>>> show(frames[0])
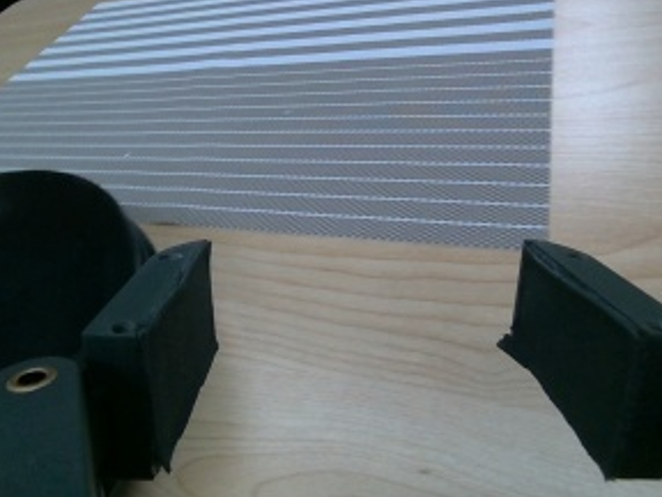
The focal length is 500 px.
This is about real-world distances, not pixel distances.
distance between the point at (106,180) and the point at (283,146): 11.1 cm.
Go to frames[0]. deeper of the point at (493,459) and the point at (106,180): The point at (106,180).
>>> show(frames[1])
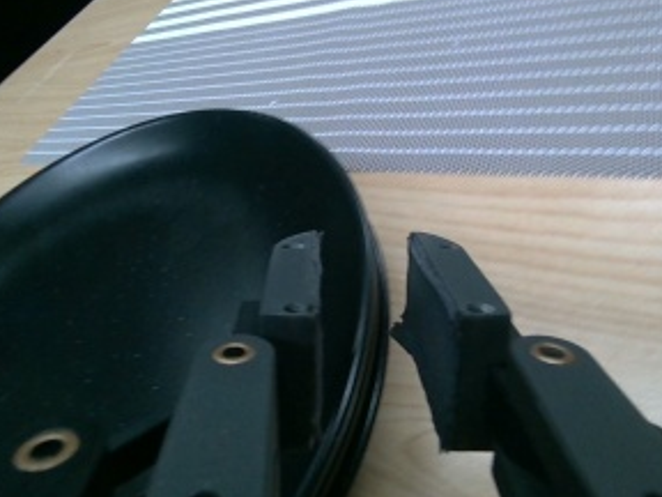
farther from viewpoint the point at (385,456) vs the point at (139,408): The point at (139,408).
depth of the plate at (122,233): 22.5 cm.
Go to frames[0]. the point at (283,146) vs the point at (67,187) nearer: The point at (67,187).
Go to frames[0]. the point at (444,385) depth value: 17.0 cm.
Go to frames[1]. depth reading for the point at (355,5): 33.3 cm.
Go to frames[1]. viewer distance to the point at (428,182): 20.8 cm.
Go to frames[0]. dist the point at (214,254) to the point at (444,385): 12.3 cm.
